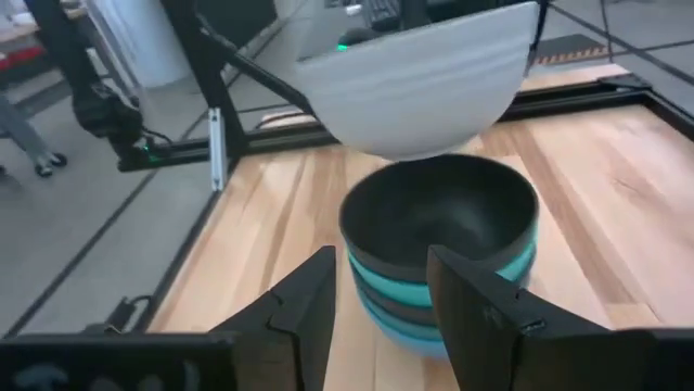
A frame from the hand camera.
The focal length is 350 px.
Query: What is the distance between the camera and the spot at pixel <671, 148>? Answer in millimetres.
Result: Looks like 491 millimetres.
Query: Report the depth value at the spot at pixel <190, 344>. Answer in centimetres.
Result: It's roughly 3.5 centimetres from the lens.
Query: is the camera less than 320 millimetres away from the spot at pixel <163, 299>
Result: no
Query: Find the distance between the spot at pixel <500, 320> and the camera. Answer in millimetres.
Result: Roughly 64 millimetres.
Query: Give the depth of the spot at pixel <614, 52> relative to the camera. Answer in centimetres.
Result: The spot at pixel <614, 52> sits about 270.0 centimetres away.
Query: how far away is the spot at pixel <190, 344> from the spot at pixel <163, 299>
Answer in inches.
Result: 19.1 inches
